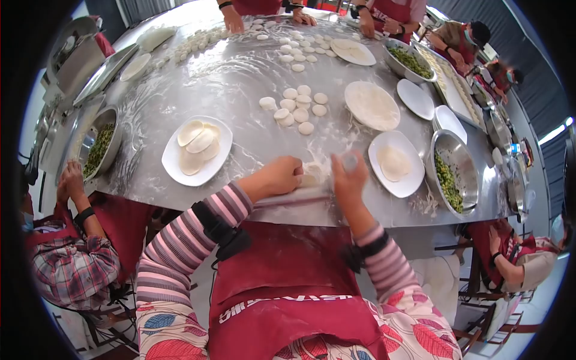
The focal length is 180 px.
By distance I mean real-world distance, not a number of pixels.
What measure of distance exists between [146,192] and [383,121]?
665mm

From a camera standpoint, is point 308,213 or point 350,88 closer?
point 308,213

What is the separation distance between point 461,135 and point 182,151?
3.110ft

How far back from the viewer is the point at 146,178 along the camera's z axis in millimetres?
371

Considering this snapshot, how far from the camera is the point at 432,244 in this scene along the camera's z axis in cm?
117.3

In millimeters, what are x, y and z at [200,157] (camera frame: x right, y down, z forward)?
(-229, -58, 392)

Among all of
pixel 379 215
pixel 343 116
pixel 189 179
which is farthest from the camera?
pixel 343 116

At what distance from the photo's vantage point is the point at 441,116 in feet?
1.632

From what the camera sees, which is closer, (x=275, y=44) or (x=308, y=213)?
(x=308, y=213)

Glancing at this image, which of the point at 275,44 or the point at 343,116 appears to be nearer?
the point at 343,116

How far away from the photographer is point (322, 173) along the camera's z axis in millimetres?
431

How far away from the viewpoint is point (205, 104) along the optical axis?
1.495 feet

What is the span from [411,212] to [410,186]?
7.2 centimetres

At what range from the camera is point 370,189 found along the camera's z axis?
437mm

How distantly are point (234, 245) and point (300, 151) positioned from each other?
0.260 meters

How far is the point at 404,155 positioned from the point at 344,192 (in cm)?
27.3

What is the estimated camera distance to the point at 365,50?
58.6 centimetres

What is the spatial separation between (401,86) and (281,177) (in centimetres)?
61.4

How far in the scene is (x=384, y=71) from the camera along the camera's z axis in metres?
0.594

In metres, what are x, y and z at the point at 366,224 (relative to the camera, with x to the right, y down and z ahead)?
(0.131, 0.081, 0.327)

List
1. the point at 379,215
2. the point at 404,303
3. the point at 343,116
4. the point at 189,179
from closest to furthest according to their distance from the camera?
1. the point at 404,303
2. the point at 189,179
3. the point at 379,215
4. the point at 343,116

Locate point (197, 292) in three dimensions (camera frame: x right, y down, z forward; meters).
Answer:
(-0.603, 0.670, 0.843)

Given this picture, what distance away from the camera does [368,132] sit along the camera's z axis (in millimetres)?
485
